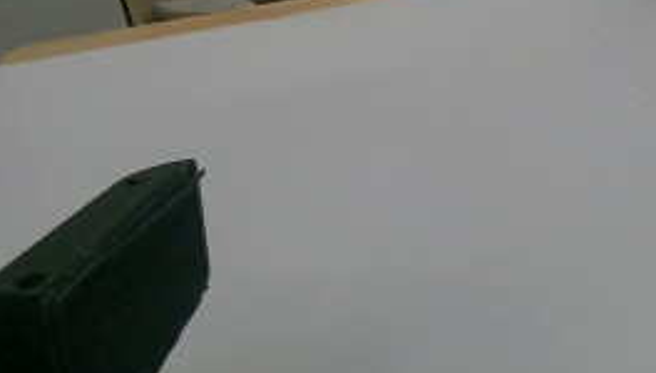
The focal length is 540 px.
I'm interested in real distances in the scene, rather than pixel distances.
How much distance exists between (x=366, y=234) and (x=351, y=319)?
1.68 inches

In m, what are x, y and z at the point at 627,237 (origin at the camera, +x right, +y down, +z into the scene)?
(0.121, 0.021, 0.205)

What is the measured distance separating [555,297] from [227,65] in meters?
0.263

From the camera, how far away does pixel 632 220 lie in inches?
8.35

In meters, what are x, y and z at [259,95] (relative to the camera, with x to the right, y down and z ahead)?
(-0.040, -0.055, 0.333)

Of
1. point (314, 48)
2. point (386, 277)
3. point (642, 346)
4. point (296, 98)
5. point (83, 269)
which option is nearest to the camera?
point (83, 269)

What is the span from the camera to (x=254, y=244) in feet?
0.757

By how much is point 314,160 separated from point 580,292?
0.139m

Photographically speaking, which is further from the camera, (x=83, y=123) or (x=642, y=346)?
(x=83, y=123)

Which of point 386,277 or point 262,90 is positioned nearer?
point 386,277

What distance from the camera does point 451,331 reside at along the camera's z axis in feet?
0.604

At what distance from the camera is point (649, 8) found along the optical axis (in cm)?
38.2

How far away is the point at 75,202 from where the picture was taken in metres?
0.268

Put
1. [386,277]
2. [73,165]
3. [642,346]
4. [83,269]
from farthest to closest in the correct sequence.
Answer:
[73,165], [386,277], [642,346], [83,269]

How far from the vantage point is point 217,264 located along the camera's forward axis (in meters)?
0.224

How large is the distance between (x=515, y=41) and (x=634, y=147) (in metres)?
0.140

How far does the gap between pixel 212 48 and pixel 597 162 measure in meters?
0.274

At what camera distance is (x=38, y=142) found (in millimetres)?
315

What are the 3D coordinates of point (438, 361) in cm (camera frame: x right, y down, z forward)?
(3.6, 5.7, 17.6)

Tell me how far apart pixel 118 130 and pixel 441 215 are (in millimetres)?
190

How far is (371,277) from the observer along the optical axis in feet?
0.684

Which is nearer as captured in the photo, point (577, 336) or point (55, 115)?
point (577, 336)

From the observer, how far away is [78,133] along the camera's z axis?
0.319 m
